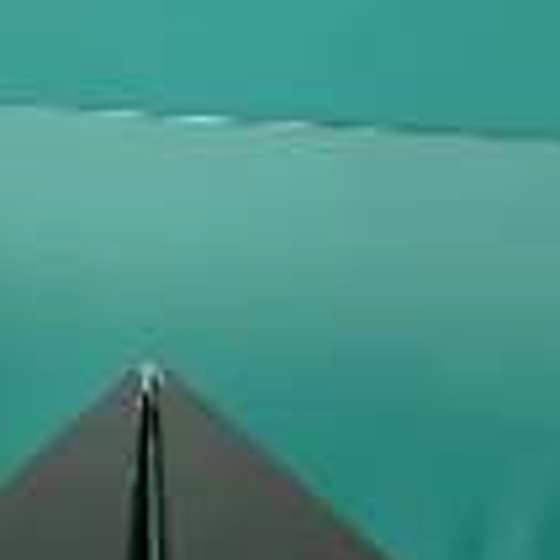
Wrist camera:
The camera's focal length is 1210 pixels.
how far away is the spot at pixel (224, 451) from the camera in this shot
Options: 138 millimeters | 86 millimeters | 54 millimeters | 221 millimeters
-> 138 millimeters
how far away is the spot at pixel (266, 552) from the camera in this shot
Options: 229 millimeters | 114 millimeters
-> 114 millimeters
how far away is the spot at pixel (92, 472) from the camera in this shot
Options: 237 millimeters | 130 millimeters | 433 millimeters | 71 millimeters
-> 130 millimeters
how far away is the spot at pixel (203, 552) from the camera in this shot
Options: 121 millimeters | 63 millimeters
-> 121 millimeters
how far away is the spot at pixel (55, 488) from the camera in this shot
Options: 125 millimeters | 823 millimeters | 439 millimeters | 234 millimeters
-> 125 millimeters
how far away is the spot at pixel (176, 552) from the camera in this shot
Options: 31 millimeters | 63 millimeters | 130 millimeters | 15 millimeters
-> 130 millimeters
